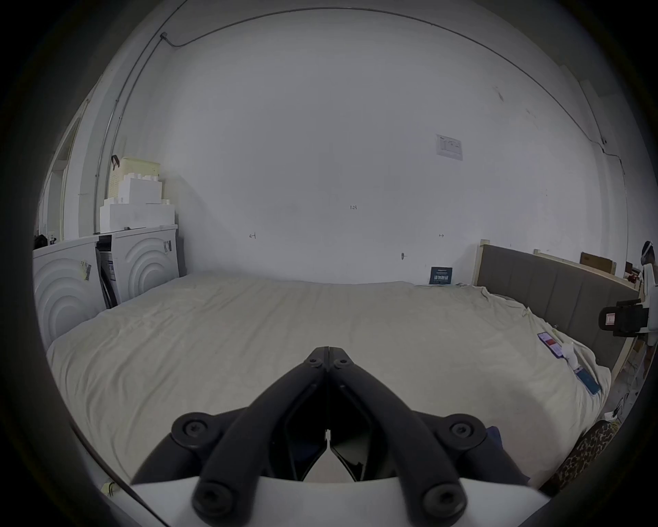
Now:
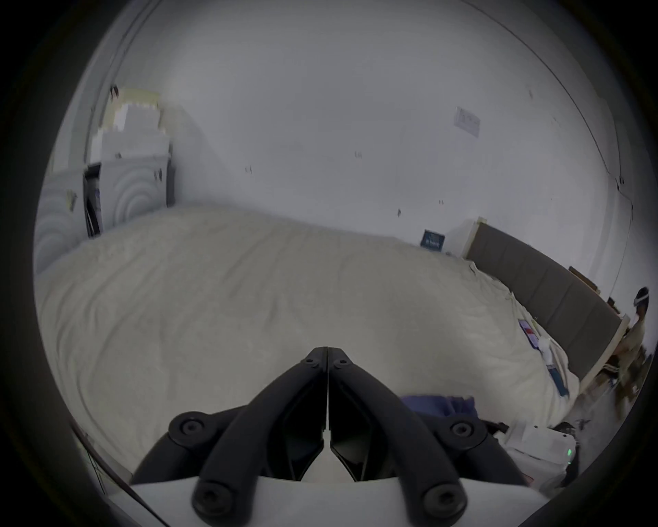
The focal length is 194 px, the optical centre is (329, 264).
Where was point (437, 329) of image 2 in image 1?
[453, 370]
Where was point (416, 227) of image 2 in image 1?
[422, 267]
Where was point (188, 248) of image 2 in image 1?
[204, 322]
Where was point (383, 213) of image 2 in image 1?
[387, 260]
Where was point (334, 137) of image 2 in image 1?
[328, 195]
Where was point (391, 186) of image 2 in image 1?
[390, 232]
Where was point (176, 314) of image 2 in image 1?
[200, 388]
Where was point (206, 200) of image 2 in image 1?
[216, 268]
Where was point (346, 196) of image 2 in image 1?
[349, 250]
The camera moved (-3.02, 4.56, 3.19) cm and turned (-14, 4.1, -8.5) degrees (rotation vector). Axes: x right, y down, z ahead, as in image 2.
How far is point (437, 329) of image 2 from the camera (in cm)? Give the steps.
Same point in image 1: (453, 370)
Lens distortion: too large to triangulate
Depth by eye: about 45.1 cm
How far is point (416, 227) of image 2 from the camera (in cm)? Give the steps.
Same point in image 1: (422, 267)
Lens distortion: too large to triangulate
Depth by eye: about 119.0 cm
